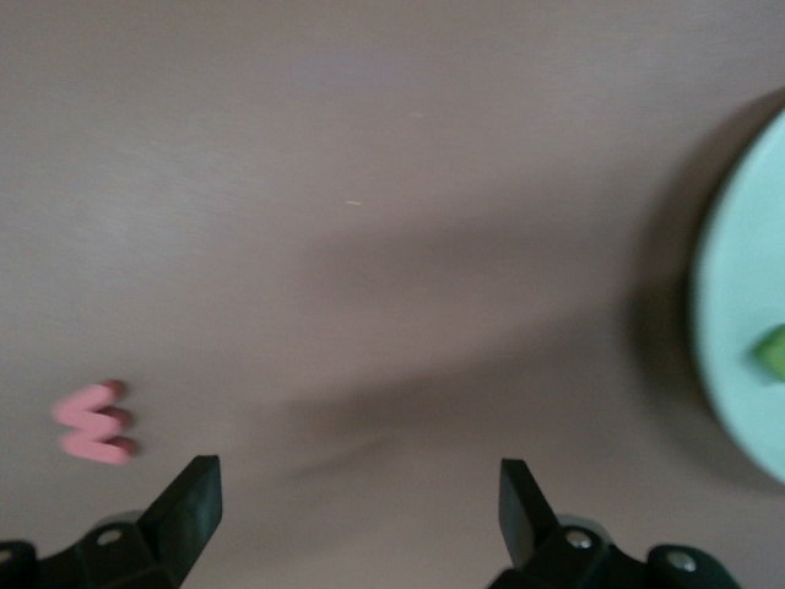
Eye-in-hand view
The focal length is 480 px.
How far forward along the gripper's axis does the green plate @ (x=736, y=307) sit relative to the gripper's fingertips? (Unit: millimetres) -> Approximately 48 mm.
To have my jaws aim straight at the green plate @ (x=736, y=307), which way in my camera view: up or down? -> Up in the wrist-cam view.
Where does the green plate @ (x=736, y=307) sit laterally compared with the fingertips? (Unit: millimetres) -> Roughly 161 mm to the right.
